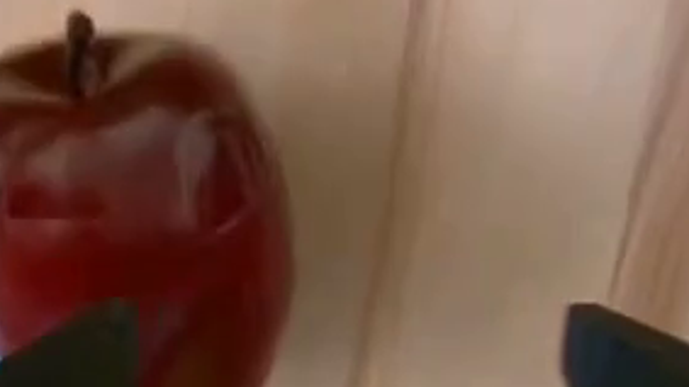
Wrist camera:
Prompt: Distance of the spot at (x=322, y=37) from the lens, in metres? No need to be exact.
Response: around 0.20 metres

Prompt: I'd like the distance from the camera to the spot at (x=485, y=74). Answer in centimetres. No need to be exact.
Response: around 20 centimetres

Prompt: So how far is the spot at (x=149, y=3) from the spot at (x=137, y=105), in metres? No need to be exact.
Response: around 0.06 metres

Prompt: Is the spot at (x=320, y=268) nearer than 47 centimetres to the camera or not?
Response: yes

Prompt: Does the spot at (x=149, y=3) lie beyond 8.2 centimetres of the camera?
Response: yes

